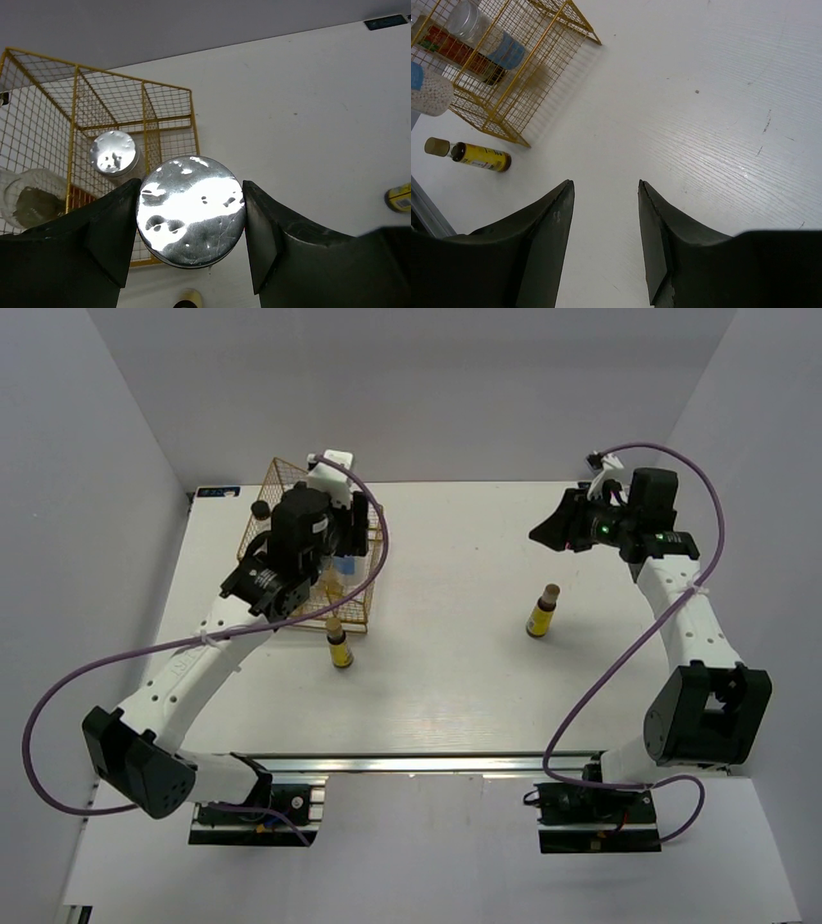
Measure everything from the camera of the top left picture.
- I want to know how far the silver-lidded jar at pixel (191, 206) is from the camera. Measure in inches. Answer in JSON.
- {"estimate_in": 5}
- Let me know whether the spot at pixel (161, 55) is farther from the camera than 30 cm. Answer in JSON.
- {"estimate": true}
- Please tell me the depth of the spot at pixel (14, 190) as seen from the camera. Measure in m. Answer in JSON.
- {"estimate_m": 0.22}
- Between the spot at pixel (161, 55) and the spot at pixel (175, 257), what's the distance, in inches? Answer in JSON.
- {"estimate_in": 22}
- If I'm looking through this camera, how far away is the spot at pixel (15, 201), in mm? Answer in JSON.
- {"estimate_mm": 226}
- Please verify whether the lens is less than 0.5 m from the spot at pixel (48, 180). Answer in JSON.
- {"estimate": true}
